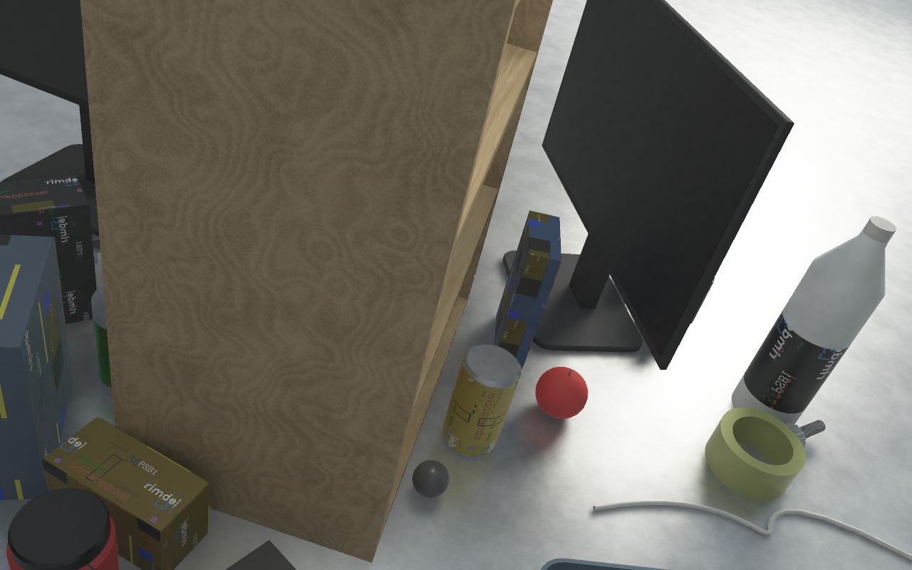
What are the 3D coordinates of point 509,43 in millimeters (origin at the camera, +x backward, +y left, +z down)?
(-890, -61, -274)

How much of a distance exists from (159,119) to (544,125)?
1.200 metres

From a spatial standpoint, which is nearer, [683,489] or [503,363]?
[503,363]

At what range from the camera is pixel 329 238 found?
561 mm

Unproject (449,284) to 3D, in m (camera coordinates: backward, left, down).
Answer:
(-0.822, 0.007, 0.000)

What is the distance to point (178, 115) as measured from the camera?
20.90 inches

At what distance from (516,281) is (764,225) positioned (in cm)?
74.3

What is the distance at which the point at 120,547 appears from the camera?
0.717m

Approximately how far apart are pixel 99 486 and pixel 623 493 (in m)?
0.557

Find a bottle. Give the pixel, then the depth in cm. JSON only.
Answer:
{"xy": [817, 325], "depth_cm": 94.1}

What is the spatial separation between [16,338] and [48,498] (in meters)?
0.133

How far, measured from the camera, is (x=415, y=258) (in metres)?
0.554

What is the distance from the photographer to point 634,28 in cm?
101.2

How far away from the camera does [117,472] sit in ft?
2.308

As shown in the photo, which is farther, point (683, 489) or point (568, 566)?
point (683, 489)

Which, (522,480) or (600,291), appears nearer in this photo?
(522,480)

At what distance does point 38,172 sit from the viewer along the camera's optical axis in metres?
1.139

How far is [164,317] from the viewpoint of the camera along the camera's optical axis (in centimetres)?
64.4
